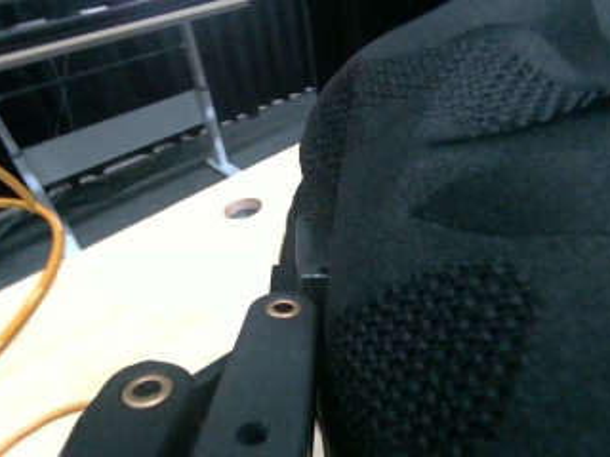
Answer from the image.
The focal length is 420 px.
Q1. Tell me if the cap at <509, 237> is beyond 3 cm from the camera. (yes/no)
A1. yes

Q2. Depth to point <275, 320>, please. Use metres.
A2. It's about 0.076 m away.

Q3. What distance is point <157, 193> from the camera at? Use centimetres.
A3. About 189.7 cm from the camera.

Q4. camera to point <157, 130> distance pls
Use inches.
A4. Maybe 68.4 in.

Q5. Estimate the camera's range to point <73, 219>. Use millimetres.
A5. Roughly 1799 mm from the viewpoint.

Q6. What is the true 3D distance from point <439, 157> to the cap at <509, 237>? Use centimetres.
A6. Somewhere around 1.8 cm.

